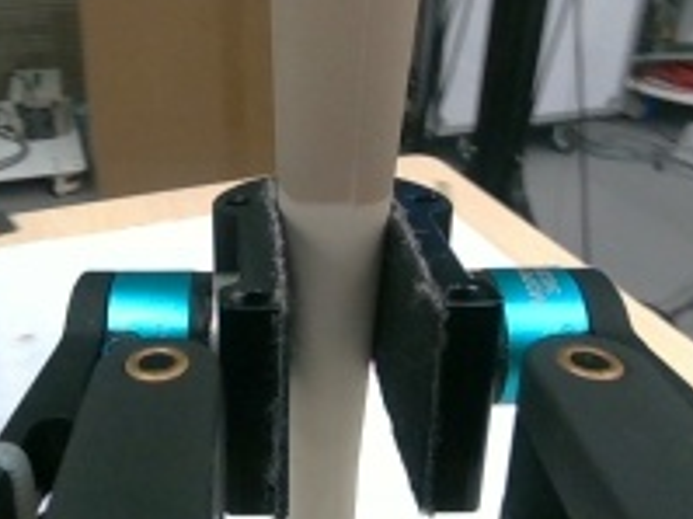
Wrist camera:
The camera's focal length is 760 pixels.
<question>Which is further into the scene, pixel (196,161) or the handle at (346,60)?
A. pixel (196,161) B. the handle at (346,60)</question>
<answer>A</answer>
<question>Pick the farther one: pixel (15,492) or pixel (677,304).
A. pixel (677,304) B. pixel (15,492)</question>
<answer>A</answer>
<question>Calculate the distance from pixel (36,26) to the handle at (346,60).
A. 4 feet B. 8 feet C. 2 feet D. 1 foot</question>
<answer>B</answer>
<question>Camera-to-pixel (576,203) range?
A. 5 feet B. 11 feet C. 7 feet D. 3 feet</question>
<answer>C</answer>
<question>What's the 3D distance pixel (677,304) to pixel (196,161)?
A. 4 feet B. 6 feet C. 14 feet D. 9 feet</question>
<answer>A</answer>
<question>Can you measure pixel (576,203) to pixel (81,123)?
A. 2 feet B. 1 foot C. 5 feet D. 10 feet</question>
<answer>C</answer>
